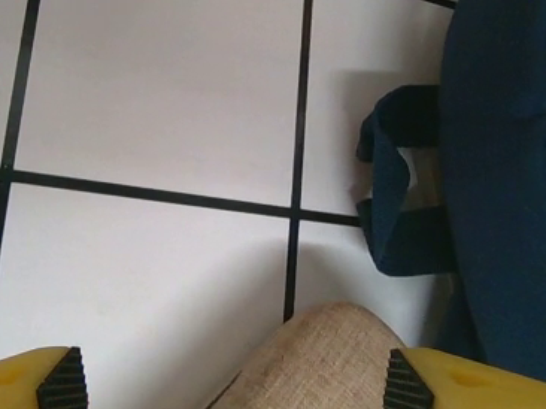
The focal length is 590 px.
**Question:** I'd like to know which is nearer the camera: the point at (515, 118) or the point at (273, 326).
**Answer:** The point at (515, 118)

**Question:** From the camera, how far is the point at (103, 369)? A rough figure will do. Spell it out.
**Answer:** Eighteen centimetres

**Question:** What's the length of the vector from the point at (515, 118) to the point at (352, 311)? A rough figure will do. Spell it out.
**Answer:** Eight centimetres

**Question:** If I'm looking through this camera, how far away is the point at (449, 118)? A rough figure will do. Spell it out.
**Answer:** Twenty centimetres

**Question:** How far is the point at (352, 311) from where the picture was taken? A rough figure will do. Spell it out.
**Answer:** Nineteen centimetres

